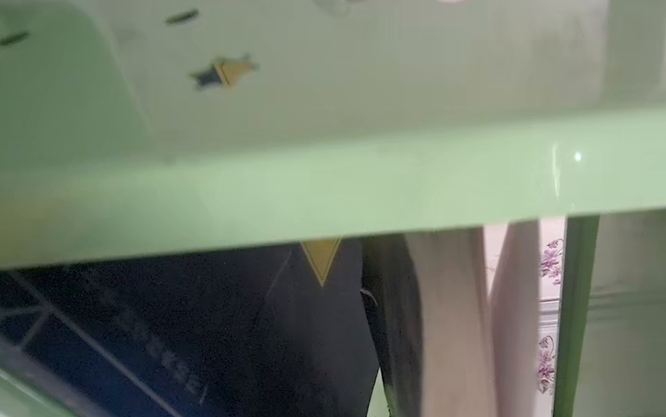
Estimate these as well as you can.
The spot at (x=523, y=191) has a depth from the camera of 5.3 cm.
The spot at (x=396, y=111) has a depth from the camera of 5.7 cm.
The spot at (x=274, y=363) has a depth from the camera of 16.4 cm.
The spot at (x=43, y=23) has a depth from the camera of 10.0 cm.
